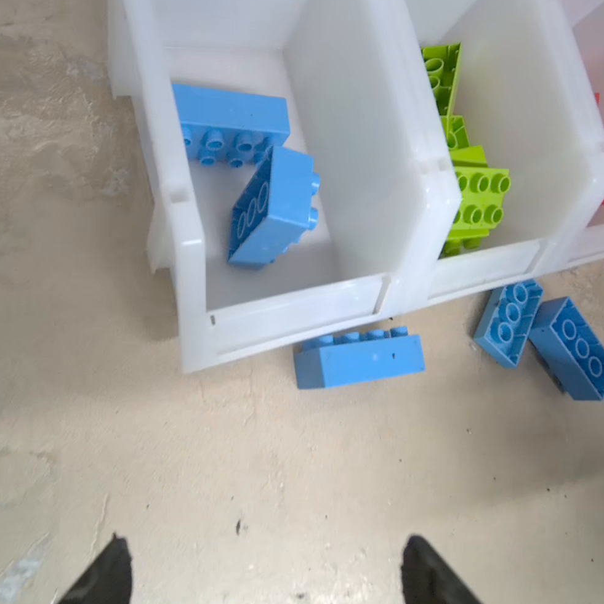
(1) If a bug swapped left and right in a detector, which object would it wrongly call the left one, the light blue plastic brick at [382, 354] or the blue lego at [505, 326]?
A: the light blue plastic brick
B: the blue lego
Solution: B
(2) Which of the two gets the larger horizontal pixel coordinate, the blue lego at [505, 326] or the light blue plastic brick at [382, 354]?
A: the blue lego
B: the light blue plastic brick
Solution: A
